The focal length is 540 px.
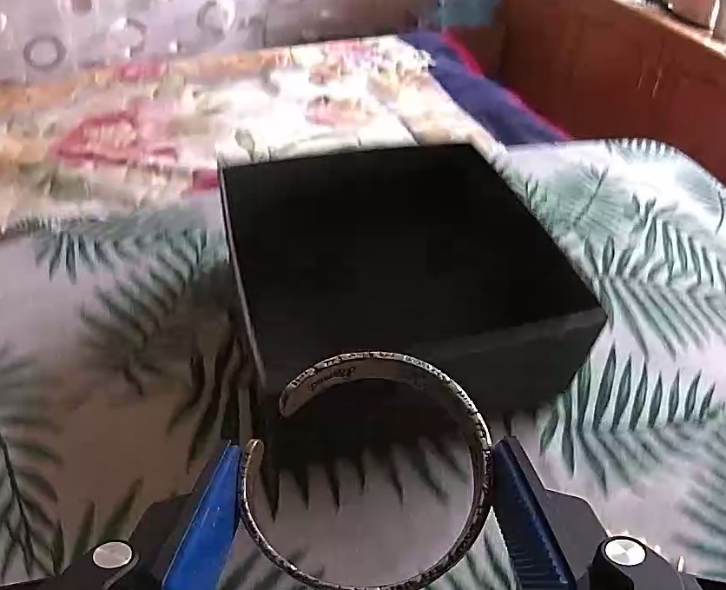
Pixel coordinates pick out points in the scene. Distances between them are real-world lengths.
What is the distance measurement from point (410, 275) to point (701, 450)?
0.167 m

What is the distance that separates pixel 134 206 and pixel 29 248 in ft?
1.735

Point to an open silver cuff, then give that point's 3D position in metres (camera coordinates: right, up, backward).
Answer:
(371, 480), at (0.003, -0.070, -0.192)

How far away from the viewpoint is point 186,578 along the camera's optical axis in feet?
0.245

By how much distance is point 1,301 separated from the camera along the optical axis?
242 millimetres

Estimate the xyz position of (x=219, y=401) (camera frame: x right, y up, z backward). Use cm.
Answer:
(-5.9, -4.4, -21.2)

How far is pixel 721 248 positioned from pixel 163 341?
1.184 ft

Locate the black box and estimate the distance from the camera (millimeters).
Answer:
(397, 255), 271 millimeters

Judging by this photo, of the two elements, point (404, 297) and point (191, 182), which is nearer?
point (404, 297)

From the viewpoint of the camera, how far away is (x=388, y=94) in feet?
3.700

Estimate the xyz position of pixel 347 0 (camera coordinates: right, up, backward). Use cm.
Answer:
(-6.2, 116.4, -188.4)

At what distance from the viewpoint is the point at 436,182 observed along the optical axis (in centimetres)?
26.5

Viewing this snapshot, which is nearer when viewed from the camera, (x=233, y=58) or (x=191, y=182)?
(x=191, y=182)

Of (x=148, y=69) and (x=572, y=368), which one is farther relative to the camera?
(x=148, y=69)

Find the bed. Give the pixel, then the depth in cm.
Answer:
(675, 281), 28.8 cm

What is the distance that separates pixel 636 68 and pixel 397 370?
5.066 ft

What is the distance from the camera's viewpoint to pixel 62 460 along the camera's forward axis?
185mm

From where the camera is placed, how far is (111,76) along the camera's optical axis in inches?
44.99

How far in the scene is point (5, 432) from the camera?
0.190 m

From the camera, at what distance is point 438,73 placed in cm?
122.8
